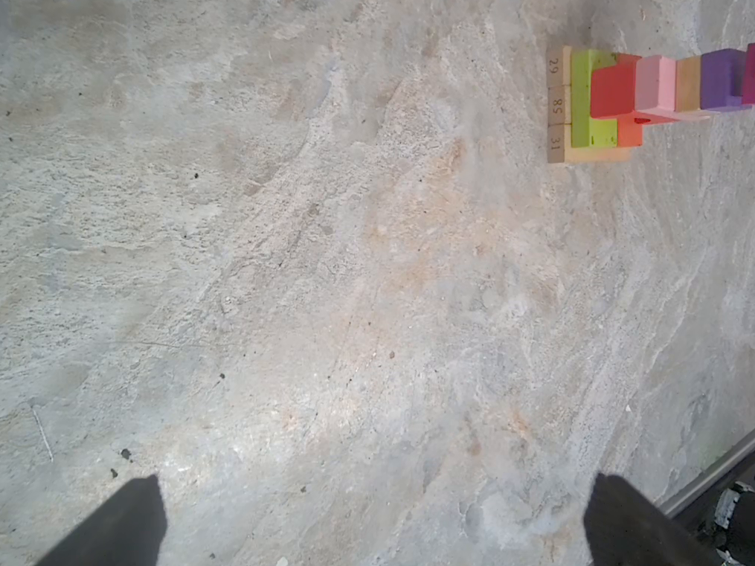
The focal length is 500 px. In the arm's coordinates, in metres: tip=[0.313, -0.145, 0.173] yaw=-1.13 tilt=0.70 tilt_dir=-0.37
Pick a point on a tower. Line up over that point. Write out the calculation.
Tower: pixel (652, 97)
Going straight down, the gripper lands at: (188, 332)
Gap right in the picture ≈ 0.249 m
Gap up in the picture ≈ 0.116 m
Picture right, in the arm's axes = (cos(yaw), sin(yaw)) = (cos(-1.13), sin(-1.13)) = (0.427, -0.904)
Picture up, in the arm's axes = (-sin(yaw), cos(yaw)) = (0.904, 0.427)
Move = gap right * picture right + gap up * picture up = 0.249 * (0.427, -0.904) + 0.116 * (0.904, 0.427) = (0.211, -0.176) m
New position = tip + move = (0.313, -0.145) + (0.211, -0.176) = (0.524, -0.321) m
Distance to move = sqrt(0.211^2 + (-0.176)^2) = 0.275 m
Lined up to begin with (within 0.02 m)? 0.275 >= 0.02, so no
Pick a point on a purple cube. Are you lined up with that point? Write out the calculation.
Purple cube: pixel (721, 89)
Going straight down, the gripper lands at: (188, 332)
Gap right in the picture ≈ 0.265 m
Gap up in the picture ≈ 0.116 m
Picture right, in the arm's axes = (cos(yaw), sin(yaw)) = (cos(-1.13), sin(-1.13)) = (0.427, -0.904)
Picture up, in the arm's axes = (-sin(yaw), cos(yaw)) = (0.904, 0.427)
Move = gap right * picture right + gap up * picture up = 0.265 * (0.427, -0.904) + 0.116 * (0.904, 0.427) = (0.218, -0.190) m
New position = tip + move = (0.313, -0.145) + (0.218, -0.190) = (0.531, -0.335) m
Distance to move = sqrt(0.218^2 + (-0.190)^2) = 0.289 m
Lined up (within 0.02 m)? 0.289 >= 0.02, so no
